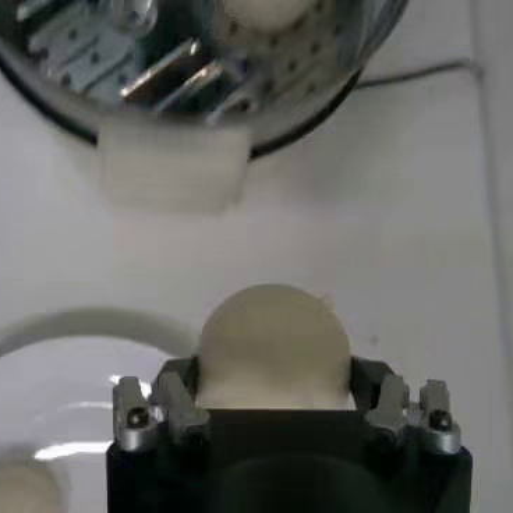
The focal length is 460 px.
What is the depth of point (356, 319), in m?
0.466
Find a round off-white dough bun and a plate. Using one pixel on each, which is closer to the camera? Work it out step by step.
Round off-white dough bun: pixel (272, 353), depth ≈ 21.7 cm
Plate: pixel (28, 409), depth ≈ 40.1 cm
Depths: 21.7 < 40.1
Closer: round off-white dough bun
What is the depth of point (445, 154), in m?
0.507
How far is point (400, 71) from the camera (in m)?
0.515
